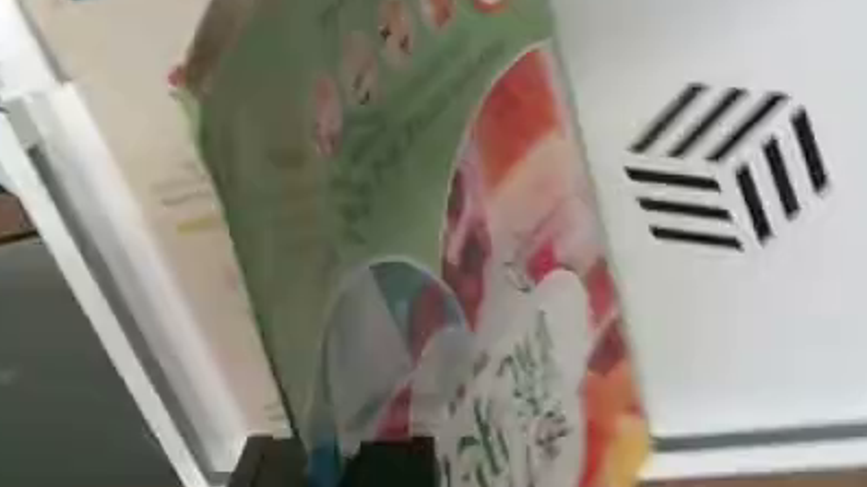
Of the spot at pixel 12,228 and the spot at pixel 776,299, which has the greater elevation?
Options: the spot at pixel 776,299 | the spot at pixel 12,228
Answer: the spot at pixel 776,299
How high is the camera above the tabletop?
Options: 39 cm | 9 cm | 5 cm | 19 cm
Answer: 39 cm
